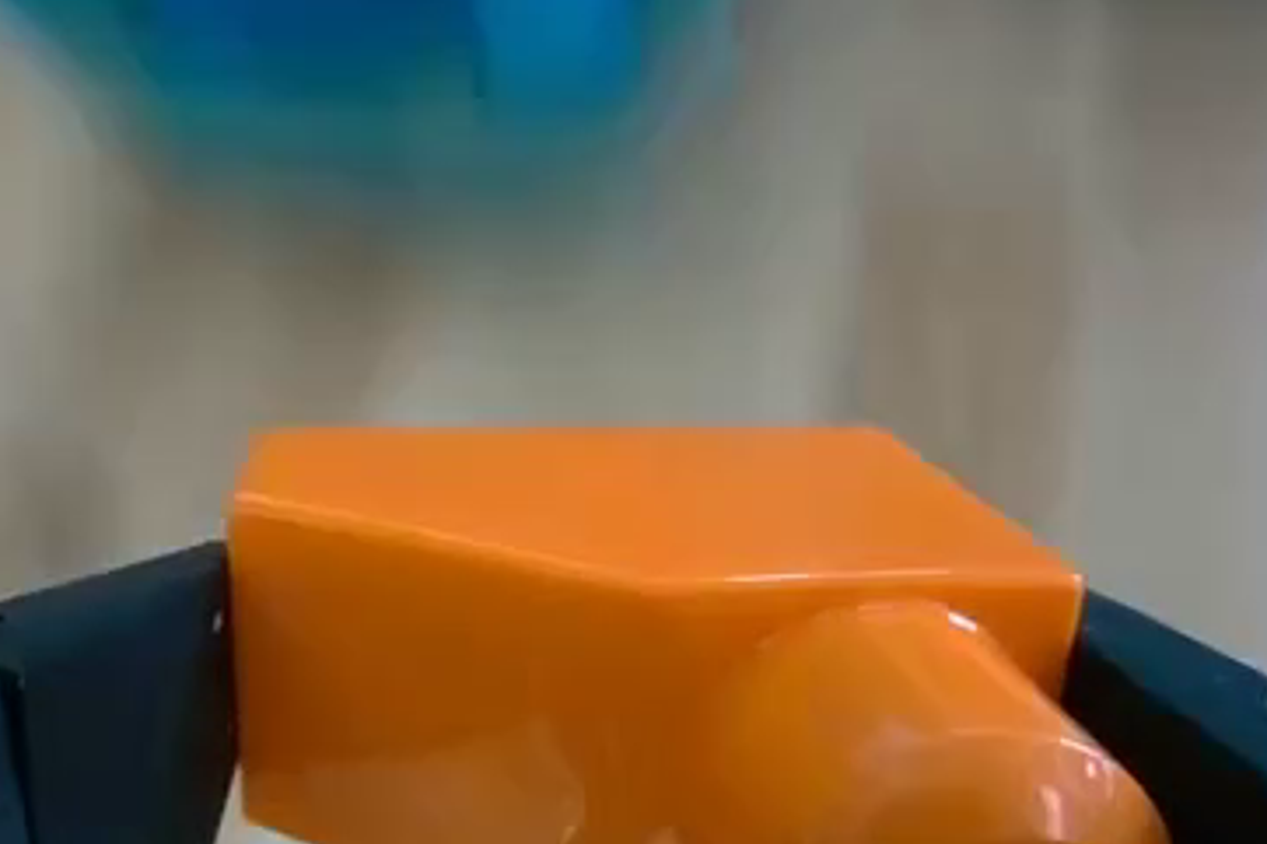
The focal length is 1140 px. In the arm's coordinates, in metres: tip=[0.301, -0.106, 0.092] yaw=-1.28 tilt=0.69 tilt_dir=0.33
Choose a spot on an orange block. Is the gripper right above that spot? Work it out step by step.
Orange block: pixel (656, 677)
Going straight down, the gripper lands at: (588, 599)
Error right in the picture ≈ 0.003 m
Error up in the picture ≈ -0.010 m
Picture right, in the arm's axes = (cos(yaw), sin(yaw)) = (cos(-1.28), sin(-1.28)) = (0.287, -0.958)
Picture up, in the arm's axes = (-sin(yaw), cos(yaw)) = (0.958, 0.287)
Move = error right × picture right + error up × picture up = 0.003 × (0.287, -0.958) + (-0.010) × (0.958, 0.287) = (-0.009, -0.006) m
Goal = tip + move = (0.301, -0.106) + (-0.009, -0.006) = (0.292, -0.112) m
Distance to move = √((-0.009)² + (-0.006)²) = 0.011 m
Lined up (within 0.02 m)? 0.011 < 0.02, so yes
